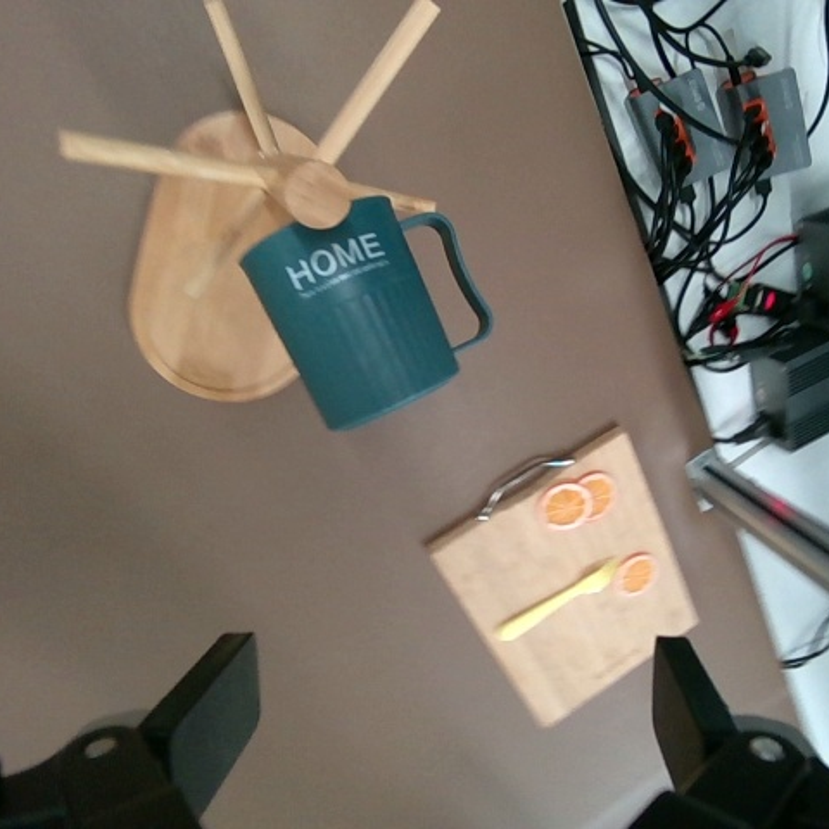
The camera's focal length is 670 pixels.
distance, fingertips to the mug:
19.9 centimetres.
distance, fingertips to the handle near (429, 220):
29.4 centimetres.
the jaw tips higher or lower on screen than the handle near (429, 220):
Lower.
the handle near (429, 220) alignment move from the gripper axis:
3.0 centimetres to the left / 16.0 centimetres up.
